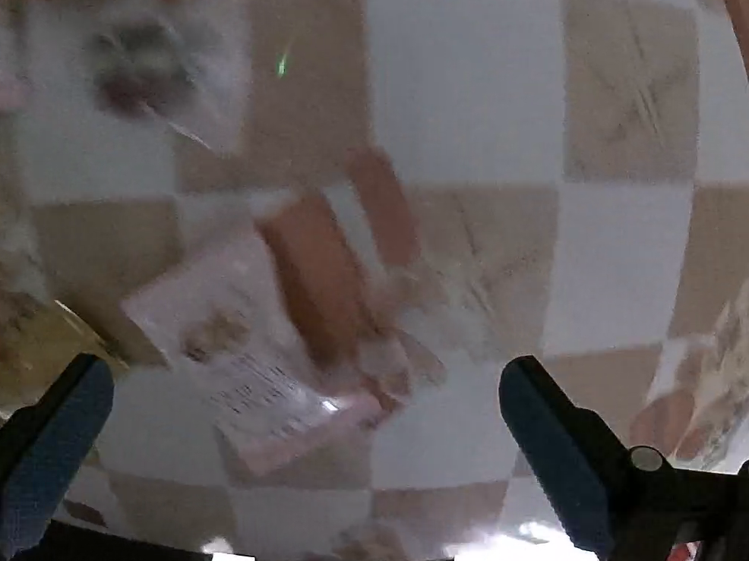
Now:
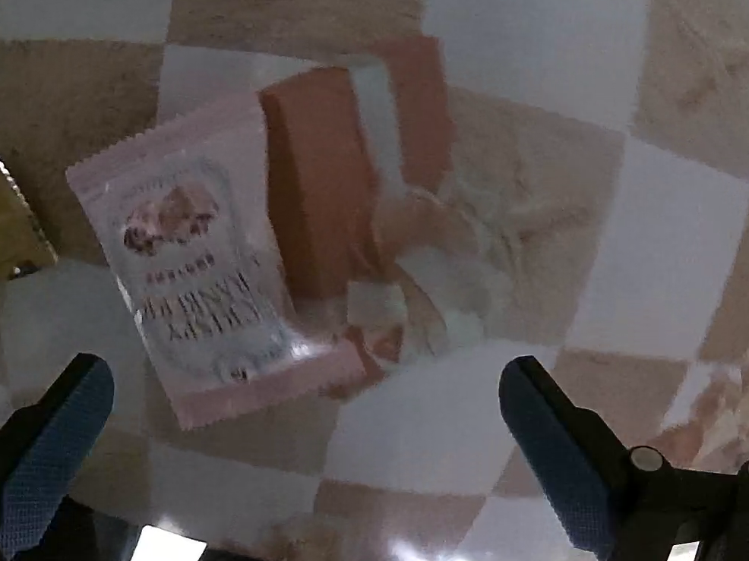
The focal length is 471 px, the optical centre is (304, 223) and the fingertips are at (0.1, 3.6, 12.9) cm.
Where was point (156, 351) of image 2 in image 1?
[224, 425]
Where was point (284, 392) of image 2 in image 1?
[325, 435]
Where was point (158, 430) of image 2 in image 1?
[236, 480]
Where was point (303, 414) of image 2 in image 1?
[344, 445]
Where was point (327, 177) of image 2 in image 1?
[324, 277]
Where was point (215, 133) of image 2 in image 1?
[231, 262]
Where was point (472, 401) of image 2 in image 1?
[478, 409]
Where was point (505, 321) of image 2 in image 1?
[487, 348]
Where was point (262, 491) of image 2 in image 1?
[327, 509]
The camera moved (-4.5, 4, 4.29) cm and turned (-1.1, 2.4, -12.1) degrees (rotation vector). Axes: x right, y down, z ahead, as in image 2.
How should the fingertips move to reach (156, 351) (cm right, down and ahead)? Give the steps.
Same point in image 1: (224, 425)
Lens distortion: too large to triangulate
Estimated depth ≈ 13.6 cm
Right of the camera ≈ -4.6 cm
Down from the camera ≈ 3.9 cm
From the fingertips = (right, down, depth) - fingertips = (-4.6, 3.9, 13.6) - (0.1, 3.6, 12.9) = (-4.7, 0.3, 0.7) cm
Between the fingers? maybe
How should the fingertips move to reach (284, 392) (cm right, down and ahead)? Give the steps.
Same point in image 1: (325, 435)
Lens distortion: too large to triangulate
Estimated depth ≈ 13.5 cm
Right of the camera ≈ -0.6 cm
Down from the camera ≈ 5.1 cm
From the fingertips = (right, down, depth) - fingertips = (-0.6, 5.1, 13.5) - (0.1, 3.6, 12.9) = (-0.7, 1.5, 0.6) cm
Between the fingers? maybe
